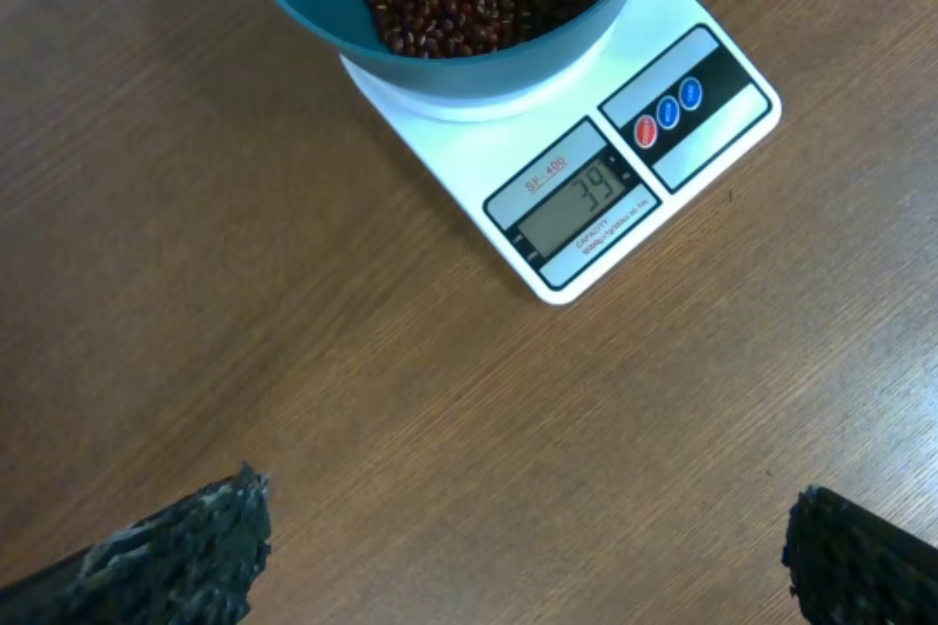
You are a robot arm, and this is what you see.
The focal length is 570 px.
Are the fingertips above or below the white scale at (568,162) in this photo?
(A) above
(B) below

B

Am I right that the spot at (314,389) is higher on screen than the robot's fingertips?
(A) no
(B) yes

B

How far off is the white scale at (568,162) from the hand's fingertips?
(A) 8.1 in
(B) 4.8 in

A

